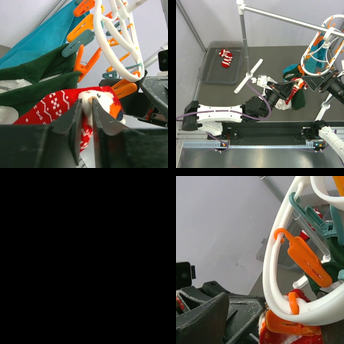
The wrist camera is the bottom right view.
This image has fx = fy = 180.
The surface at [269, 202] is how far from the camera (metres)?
1.058 m.
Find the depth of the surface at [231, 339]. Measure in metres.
0.204 m.
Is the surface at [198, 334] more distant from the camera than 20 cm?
No.
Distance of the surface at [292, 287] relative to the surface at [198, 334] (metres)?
0.686 m.
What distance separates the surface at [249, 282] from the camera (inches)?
41.2 in.
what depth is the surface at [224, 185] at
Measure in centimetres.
91.4 cm.
